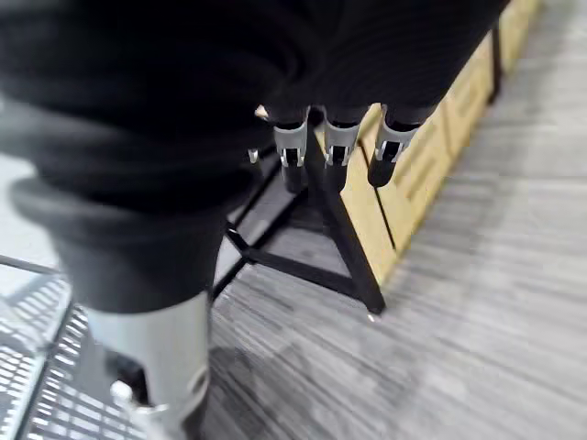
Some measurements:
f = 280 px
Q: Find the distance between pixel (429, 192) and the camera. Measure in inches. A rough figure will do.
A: Around 36 inches.
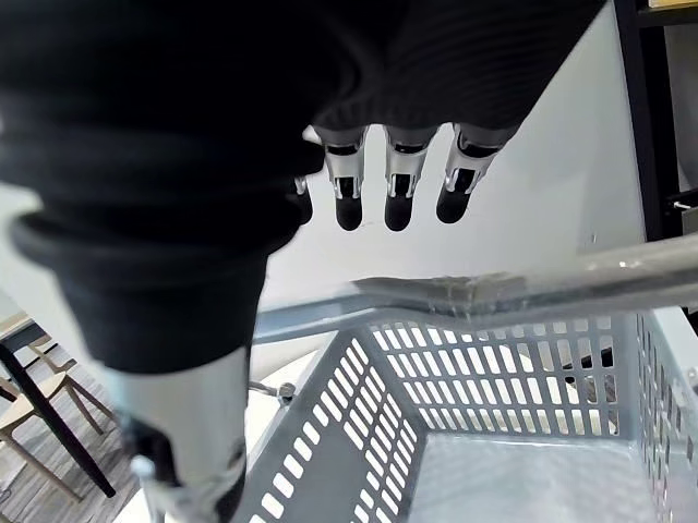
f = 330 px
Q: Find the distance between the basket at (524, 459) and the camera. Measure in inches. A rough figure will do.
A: Around 13 inches.
